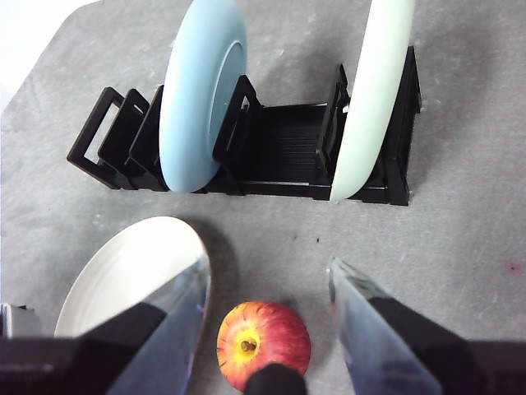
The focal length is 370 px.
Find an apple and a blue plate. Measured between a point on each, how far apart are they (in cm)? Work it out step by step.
Apple: at (261, 333), depth: about 27.4 cm
Blue plate: at (207, 63), depth: about 29.2 cm
Offset across the image: about 21.0 cm
Depth offset = 29.2 - 27.4 = 1.8 cm
Total distance = sqrt(offset across the image^2 + depth offset^2) = sqrt(21.0^2 + 1.8^2) = 21.1 cm
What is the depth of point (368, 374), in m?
0.095
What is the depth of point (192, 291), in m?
0.105
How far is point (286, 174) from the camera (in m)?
0.409
